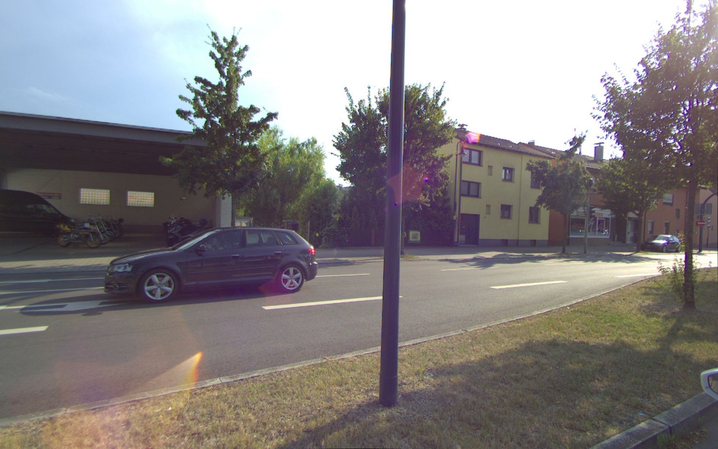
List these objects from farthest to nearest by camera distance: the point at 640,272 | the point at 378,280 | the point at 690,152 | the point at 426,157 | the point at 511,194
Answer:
the point at 511,194 > the point at 426,157 > the point at 640,272 > the point at 378,280 > the point at 690,152

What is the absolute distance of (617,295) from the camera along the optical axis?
7.64 m

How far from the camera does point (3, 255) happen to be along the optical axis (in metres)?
12.7

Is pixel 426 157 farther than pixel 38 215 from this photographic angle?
No

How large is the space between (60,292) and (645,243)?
39414mm

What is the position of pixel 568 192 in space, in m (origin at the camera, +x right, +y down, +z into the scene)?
(13.51, -2.18, 24.08)

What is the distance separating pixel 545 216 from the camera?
101 ft

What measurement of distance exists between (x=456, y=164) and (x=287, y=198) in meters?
12.7

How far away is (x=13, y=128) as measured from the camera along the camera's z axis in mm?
15945

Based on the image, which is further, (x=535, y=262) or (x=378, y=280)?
(x=535, y=262)

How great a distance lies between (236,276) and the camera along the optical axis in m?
7.52

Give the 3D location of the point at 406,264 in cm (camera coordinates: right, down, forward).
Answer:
(169, 134, 1391)

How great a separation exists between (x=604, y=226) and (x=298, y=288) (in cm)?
3756

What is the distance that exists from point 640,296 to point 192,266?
8.97 metres

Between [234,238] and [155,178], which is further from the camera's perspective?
[155,178]

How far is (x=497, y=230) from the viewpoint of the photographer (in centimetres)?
2795

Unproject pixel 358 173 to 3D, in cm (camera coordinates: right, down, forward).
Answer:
(-17, -234, 1680)

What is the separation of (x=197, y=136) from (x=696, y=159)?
554 inches

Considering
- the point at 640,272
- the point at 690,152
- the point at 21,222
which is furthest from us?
the point at 21,222

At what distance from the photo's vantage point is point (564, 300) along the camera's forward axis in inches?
276

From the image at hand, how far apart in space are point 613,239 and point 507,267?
30320mm

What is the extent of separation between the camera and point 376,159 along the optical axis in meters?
16.7

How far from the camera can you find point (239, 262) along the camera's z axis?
24.7ft
